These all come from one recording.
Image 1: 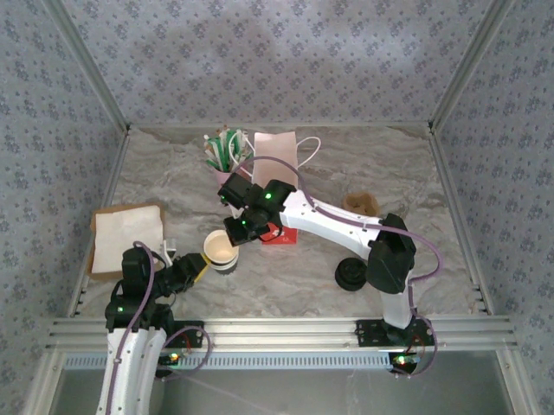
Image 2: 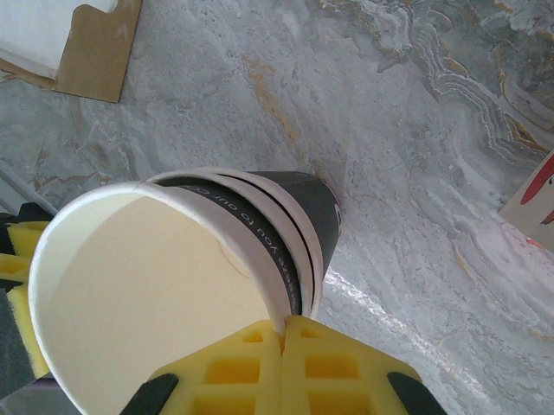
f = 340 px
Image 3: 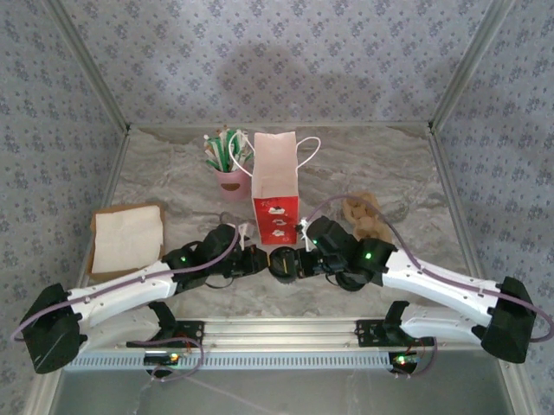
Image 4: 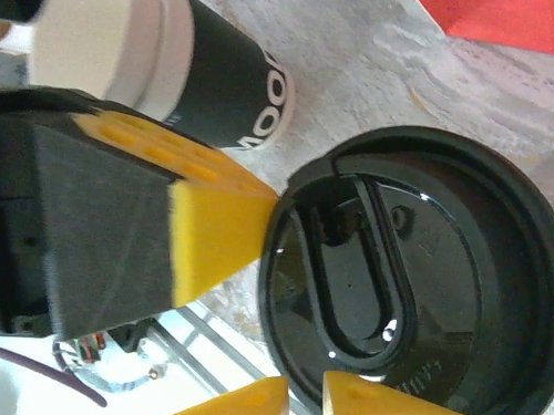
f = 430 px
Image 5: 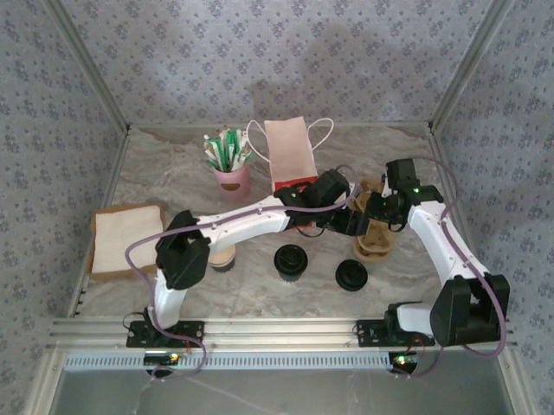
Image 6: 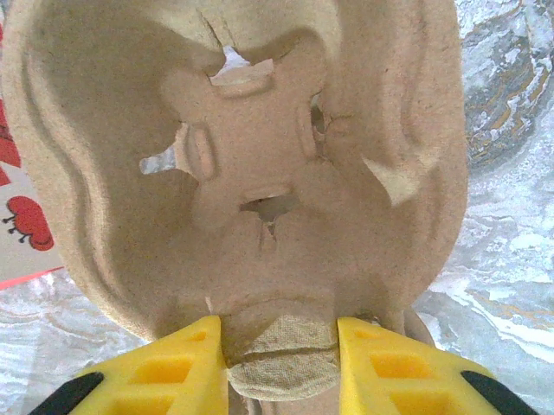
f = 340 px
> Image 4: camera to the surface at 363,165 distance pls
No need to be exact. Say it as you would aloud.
one hundred two millimetres
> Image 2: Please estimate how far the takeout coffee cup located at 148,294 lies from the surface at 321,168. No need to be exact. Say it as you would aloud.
one hundred thirty-nine millimetres
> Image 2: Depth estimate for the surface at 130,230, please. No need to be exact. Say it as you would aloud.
one hundred twenty-seven millimetres
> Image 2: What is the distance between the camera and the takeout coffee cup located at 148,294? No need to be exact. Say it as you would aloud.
one hundred forty millimetres
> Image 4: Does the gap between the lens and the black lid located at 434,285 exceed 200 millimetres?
no
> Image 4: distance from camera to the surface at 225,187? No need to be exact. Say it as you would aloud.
one hundred nineteen millimetres
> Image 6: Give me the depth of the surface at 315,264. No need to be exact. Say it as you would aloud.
ninety-six millimetres
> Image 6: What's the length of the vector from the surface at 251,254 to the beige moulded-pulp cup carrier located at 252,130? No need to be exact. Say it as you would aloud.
forty-two millimetres
